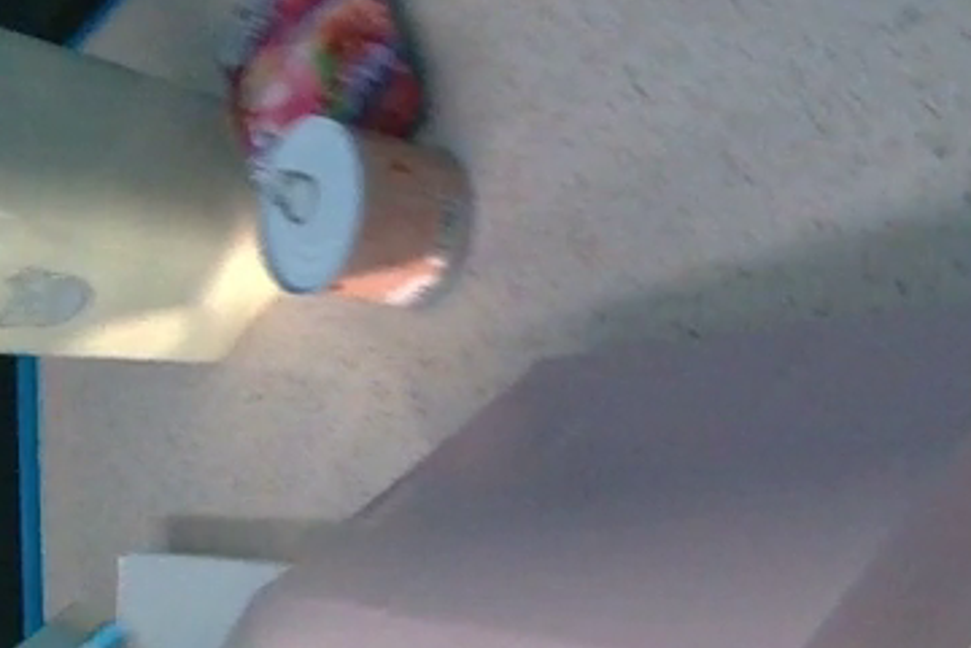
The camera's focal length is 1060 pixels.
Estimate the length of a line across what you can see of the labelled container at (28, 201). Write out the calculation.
Actual span ≈ 14.9 cm
Edge pixels: (33, 352), (45, 44)
Span in pixels = √((45 − 33)² + (352 − 44)²) = 308 px
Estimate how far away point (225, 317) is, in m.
0.571
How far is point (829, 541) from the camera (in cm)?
19.4
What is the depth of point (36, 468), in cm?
83.5
